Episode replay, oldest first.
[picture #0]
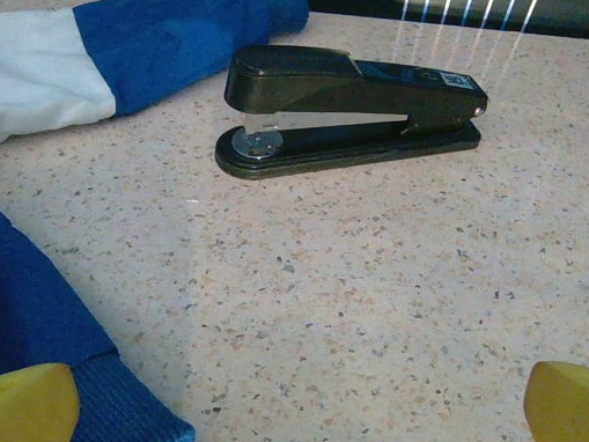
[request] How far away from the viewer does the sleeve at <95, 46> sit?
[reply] 0.310 metres
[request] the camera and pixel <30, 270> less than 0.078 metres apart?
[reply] no
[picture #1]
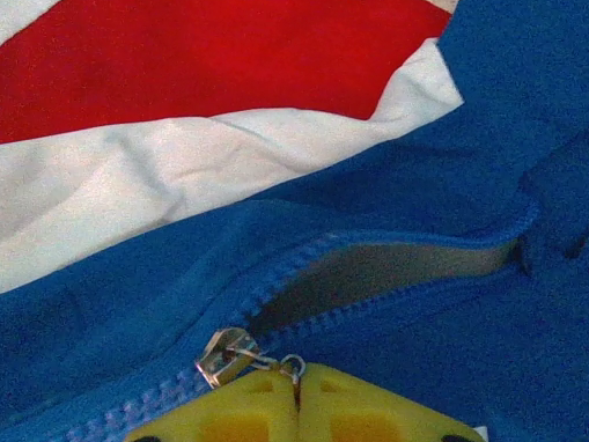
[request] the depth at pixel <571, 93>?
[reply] 0.170 metres
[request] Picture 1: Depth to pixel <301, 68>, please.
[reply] 0.192 metres
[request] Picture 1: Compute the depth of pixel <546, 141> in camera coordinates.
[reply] 0.169 metres
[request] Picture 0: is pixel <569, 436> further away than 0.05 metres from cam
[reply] yes
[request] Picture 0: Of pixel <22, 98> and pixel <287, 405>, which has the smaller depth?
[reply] pixel <287, 405>
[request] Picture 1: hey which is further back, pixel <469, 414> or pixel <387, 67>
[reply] pixel <387, 67>
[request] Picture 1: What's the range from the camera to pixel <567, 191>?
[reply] 0.171 metres
